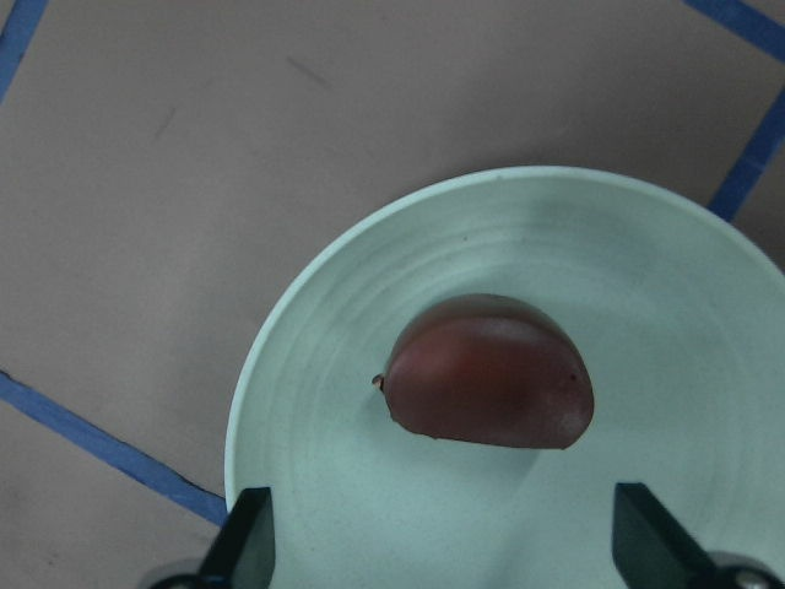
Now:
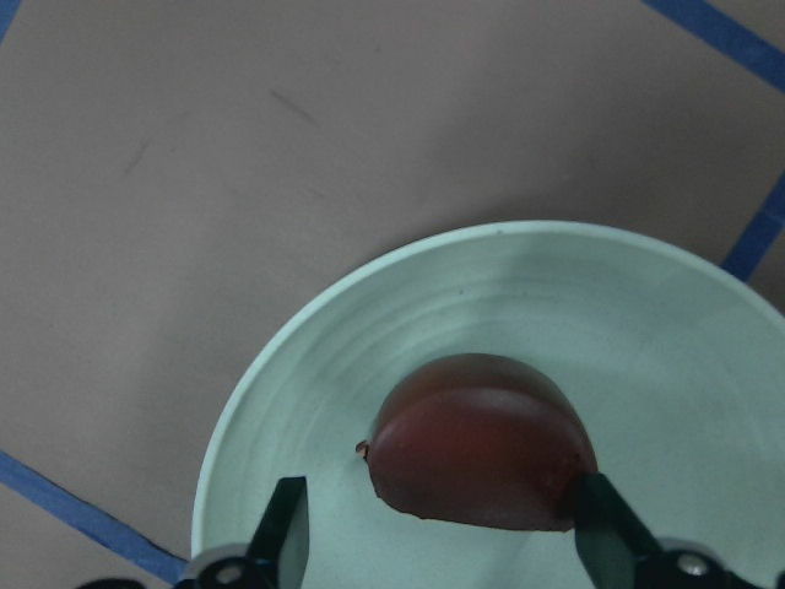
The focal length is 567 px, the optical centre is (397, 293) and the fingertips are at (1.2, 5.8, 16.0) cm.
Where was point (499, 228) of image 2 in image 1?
[499, 174]
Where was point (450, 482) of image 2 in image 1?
[459, 403]
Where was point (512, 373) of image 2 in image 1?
[512, 306]
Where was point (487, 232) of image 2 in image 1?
[488, 178]
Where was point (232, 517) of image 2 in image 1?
[260, 450]
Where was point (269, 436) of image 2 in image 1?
[292, 375]
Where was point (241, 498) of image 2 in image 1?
[268, 434]
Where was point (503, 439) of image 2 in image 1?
[506, 363]
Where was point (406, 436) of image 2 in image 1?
[418, 362]
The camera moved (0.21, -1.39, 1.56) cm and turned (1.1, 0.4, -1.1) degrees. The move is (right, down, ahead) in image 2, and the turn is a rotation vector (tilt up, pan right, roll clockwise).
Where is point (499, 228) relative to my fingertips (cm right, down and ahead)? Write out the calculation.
Same point in image 1: (499, 174)
Lens distortion: small
With the camera's turn undone = (499, 174) rotated by (-1.1, -0.4, 1.1) degrees = (497, 187)
Disparity in y = 187 - 228 = -41 px
Pixels from centre = 187 - 293 = -106 px
Depth = (focal length * move down - pixels from centre * move ahead) / disparity = (567 * (-1.39) - (-106) * 1.56) / (-41) = (-788.13 - (-165.36)) / (-41) = -622.77 / (-41) = 15.2 cm
Right of the camera = (x - centre x) * depth / focal length = (499 - 397) * 15.2 / 567 = 2.7 cm
Down from the camera = (y - centre y) * depth / focal length = (228 - 293) * 15.2 / 567 = -1.7 cm
Offset = (right, down, depth) - fingertips = (2.7, -1.7, 15.2) - (1.2, 5.8, 16.0) = (1.5, -7.5, -0.8) cm
Would closing now pinch that exact spot? no
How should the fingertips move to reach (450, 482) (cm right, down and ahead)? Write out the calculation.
Same point in image 1: (459, 403)
Lens distortion: small
With the camera's turn undone = (459, 403) rotated by (-1.1, -0.4, 1.1) degrees = (453, 415)
Disparity in y = 415 - 482 = -67 px
Pixels from centre = 415 - 293 = 122 px
Depth = (focal length * move down - pixels from centre * move ahead) / disparity = (567 * (-1.39) - 122 * 1.56) / (-67) = (-788.13 - 190.32) / (-67) = -978.45 / (-67) = 14.6 cm
Right of the camera = (x - centre x) * depth / focal length = (450 - 397) * 14.6 / 567 = 1.4 cm
Down from the camera = (y - centre y) * depth / focal length = (482 - 293) * 14.6 / 567 = 4.9 cm
Offset = (right, down, depth) - fingertips = (1.4, 4.9, 14.6) - (1.2, 5.8, 16.0) = (0.2, -0.9, -1.4) cm
Would closing now pinch that exact spot? maybe
